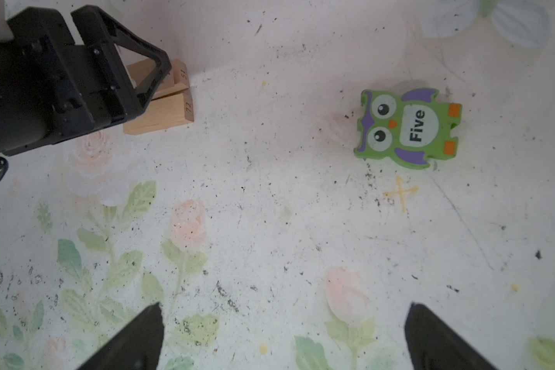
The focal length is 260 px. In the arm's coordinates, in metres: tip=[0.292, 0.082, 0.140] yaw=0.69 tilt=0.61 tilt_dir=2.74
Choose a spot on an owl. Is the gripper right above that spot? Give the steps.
Owl: at (404, 127)
Spot straight below the gripper: (329, 244)
Offset right in the image ≈ 0.058 m
Offset up in the image ≈ 0.087 m
Image right, in the arm's axes = (cos(yaw), sin(yaw)) = (cos(0.69), sin(0.69)) = (0.771, 0.637)
Image up, in the arm's axes = (-sin(yaw), cos(yaw)) = (-0.637, 0.771)
Move = offset right · image right + offset up · image up = 0.058 · (0.771, 0.637) + 0.087 · (-0.637, 0.771) = (-0.011, 0.104) m
Goal = tip + move = (0.292, 0.082) + (-0.011, 0.104) = (0.281, 0.186) m
Distance to move = √((-0.011)² + 0.104²) = 0.105 m
Lined up (within 0.02 m)? 0.105 ≥ 0.02, so no
